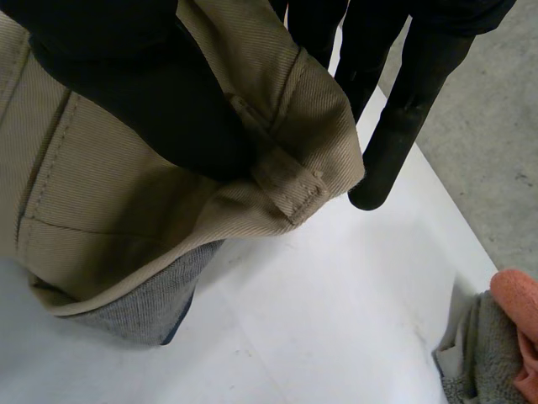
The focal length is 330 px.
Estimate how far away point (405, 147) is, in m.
0.13
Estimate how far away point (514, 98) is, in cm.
50.8
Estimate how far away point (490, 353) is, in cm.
27.9
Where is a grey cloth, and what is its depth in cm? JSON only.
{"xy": [481, 362], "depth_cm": 27.4}
